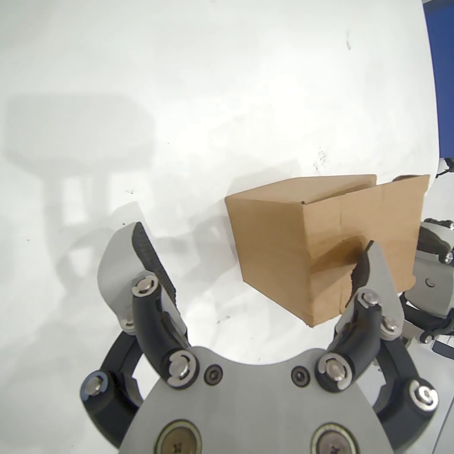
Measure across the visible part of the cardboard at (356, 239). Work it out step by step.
Actual size ≈ 13.5 cm
Edge pixels: (240, 266), (419, 225)
Size in pixels = √((419 - 240)² + (266 - 225)²) = 184 px
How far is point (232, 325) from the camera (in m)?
0.19
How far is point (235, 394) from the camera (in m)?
0.05
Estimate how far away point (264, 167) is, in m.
0.18
